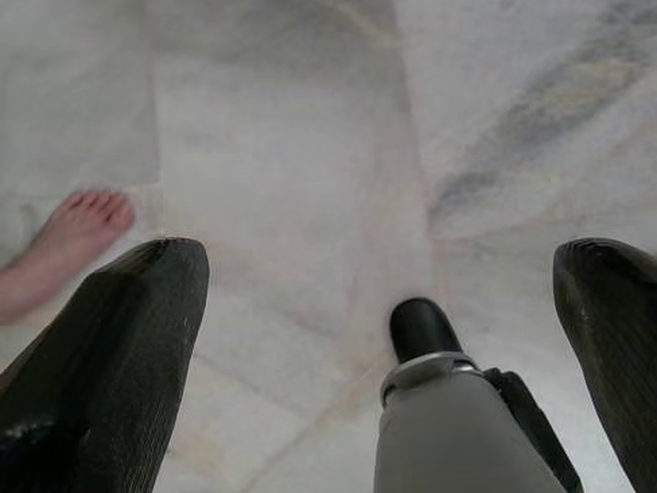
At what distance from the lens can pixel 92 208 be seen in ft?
2.365

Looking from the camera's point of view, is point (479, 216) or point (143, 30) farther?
point (143, 30)

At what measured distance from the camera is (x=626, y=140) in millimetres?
606

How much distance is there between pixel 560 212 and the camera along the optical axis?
0.617 m

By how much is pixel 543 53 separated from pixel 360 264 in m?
0.330

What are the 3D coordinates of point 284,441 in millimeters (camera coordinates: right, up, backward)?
(-52, -234, -673)

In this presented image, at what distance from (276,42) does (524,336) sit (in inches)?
18.40

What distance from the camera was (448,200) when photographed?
639mm

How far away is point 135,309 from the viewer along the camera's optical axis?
0.231 feet

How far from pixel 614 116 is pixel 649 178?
8.0cm

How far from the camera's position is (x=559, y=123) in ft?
2.031

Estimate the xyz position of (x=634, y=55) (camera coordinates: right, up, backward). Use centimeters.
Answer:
(35.2, 21.9, -60.6)

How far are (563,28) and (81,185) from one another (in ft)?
2.114

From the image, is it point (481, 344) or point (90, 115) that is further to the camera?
point (90, 115)

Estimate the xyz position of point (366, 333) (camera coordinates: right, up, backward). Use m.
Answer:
(0.046, -0.102, -0.655)

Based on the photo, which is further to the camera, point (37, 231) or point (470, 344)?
point (37, 231)

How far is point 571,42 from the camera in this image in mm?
618

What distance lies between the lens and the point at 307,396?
66.8cm

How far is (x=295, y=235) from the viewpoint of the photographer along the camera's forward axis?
67.3 centimetres

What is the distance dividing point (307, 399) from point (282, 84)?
15.33 inches

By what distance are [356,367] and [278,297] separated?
0.126 m
